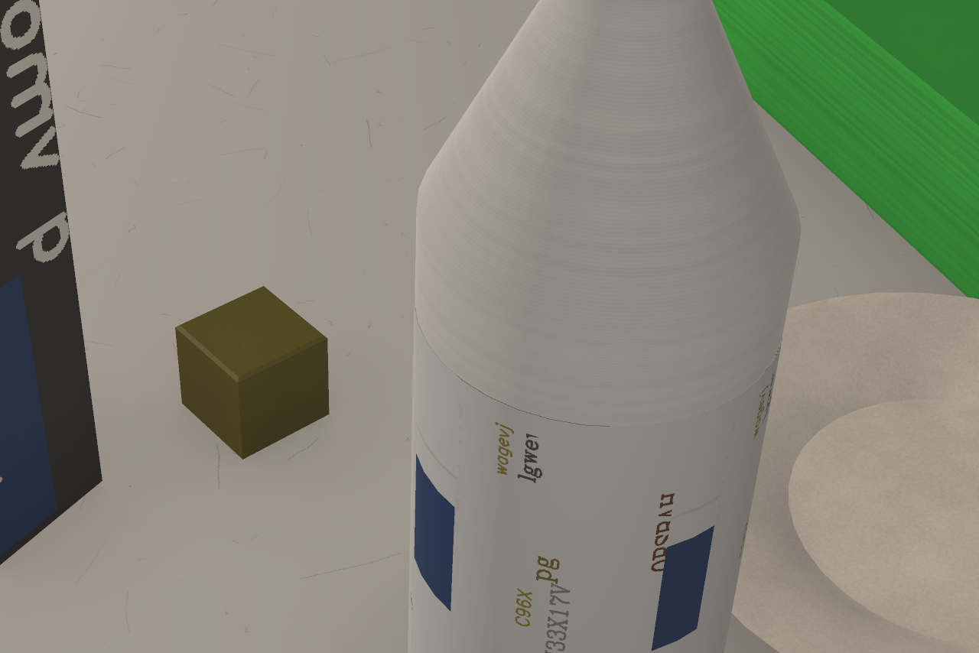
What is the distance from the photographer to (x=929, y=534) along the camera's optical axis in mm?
454

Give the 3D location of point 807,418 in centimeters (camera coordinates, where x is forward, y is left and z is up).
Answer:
(48.3, -8.5, -2.5)

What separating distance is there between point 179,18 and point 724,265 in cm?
39.8

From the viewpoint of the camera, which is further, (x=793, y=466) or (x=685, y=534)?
(x=793, y=466)

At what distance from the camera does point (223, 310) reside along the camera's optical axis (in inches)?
18.65

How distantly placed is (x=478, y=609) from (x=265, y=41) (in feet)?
1.126

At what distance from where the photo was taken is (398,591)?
1.435ft

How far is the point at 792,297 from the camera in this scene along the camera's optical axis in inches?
21.01

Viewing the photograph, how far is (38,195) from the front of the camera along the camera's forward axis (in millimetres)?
397

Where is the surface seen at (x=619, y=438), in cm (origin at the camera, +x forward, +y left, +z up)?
(30.2, -2.2, -1.9)

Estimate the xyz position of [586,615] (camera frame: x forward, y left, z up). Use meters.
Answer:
(0.330, -0.018, -0.053)

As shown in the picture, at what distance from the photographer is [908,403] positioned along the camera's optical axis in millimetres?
493

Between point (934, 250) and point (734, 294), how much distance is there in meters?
0.272

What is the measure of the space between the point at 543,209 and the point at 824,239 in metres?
0.287

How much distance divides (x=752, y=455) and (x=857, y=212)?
10.16 inches

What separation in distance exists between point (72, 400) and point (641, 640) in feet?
0.553

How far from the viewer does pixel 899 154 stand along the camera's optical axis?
55.0cm

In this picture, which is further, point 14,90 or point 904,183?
point 904,183

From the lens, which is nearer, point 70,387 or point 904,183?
point 70,387

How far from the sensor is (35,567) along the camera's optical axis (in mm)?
438

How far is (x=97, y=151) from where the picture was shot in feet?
1.899

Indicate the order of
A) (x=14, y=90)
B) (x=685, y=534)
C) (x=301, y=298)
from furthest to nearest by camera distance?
(x=301, y=298), (x=14, y=90), (x=685, y=534)

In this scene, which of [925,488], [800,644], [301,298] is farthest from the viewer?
[301,298]
